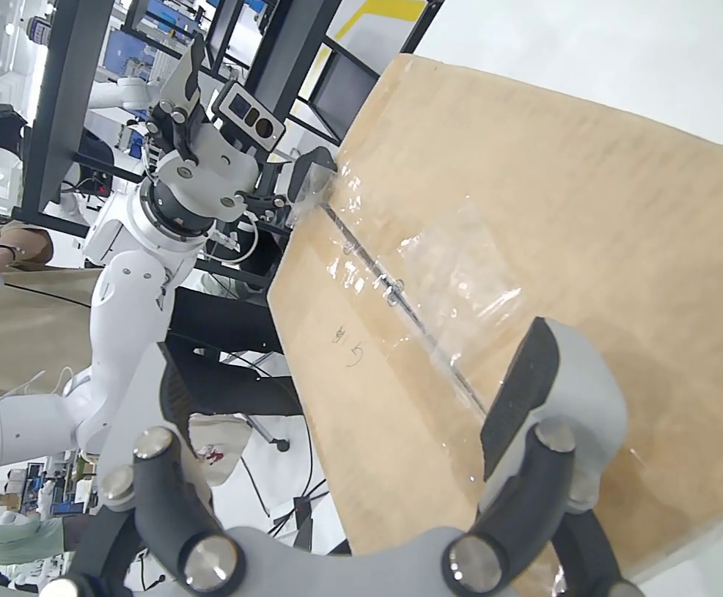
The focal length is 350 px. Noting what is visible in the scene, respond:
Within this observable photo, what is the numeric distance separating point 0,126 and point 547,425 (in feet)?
5.736

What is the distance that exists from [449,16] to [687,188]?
1.792 ft

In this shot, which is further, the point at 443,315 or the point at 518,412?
the point at 443,315

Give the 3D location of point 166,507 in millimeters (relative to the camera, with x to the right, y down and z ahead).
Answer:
(-37, 39, 65)

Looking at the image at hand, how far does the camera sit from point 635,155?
12.5 cm

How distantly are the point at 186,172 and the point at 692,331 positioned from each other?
32.3 centimetres

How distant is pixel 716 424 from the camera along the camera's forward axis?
0.299 ft

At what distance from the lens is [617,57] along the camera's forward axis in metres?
0.291

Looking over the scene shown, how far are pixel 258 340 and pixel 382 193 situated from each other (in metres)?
0.762

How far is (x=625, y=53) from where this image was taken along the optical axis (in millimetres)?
287

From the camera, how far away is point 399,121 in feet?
0.806

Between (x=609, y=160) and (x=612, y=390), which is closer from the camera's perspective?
(x=612, y=390)

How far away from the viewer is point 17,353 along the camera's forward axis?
640 millimetres

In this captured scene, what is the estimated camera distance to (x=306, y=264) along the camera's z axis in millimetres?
306

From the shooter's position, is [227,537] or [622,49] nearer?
[227,537]

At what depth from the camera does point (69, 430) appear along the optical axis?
413mm

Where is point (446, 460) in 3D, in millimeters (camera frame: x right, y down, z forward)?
(39, 75, 161)
